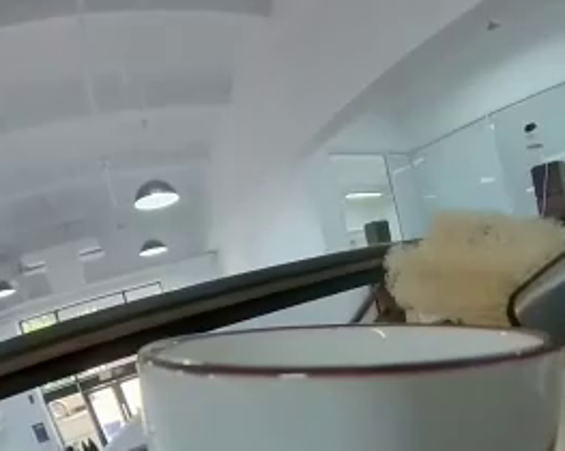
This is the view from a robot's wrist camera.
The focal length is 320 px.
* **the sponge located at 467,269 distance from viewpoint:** 105 millimetres.
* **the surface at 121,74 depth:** 3484 millimetres.
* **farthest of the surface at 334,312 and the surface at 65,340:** The surface at 334,312.
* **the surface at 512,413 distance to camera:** 38 millimetres.
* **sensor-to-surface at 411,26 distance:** 1998 millimetres.
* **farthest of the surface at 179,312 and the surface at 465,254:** The surface at 179,312.
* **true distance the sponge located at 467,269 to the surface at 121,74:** 4178 millimetres.
